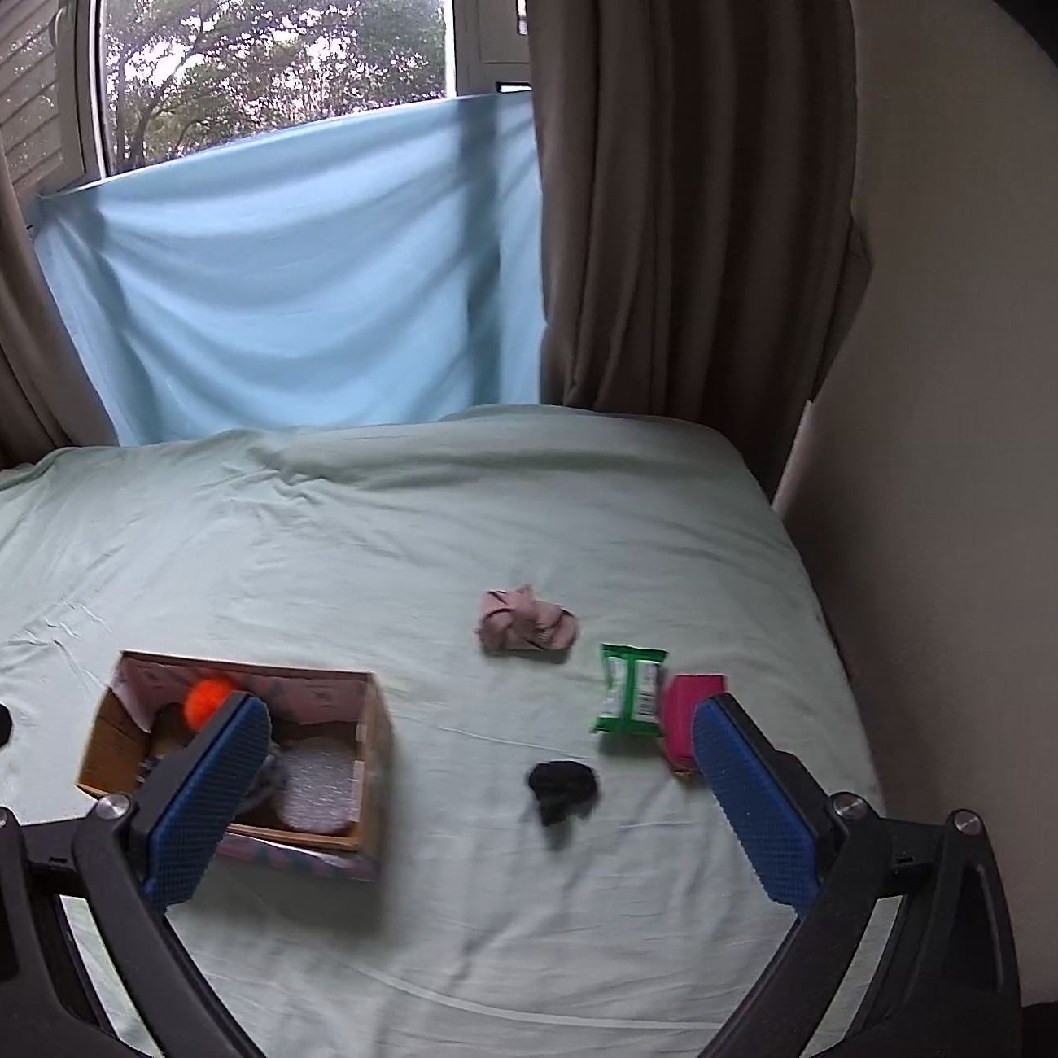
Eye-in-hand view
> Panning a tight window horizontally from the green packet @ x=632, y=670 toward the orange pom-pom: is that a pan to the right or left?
left
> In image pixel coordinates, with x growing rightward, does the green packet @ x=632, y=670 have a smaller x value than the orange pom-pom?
no
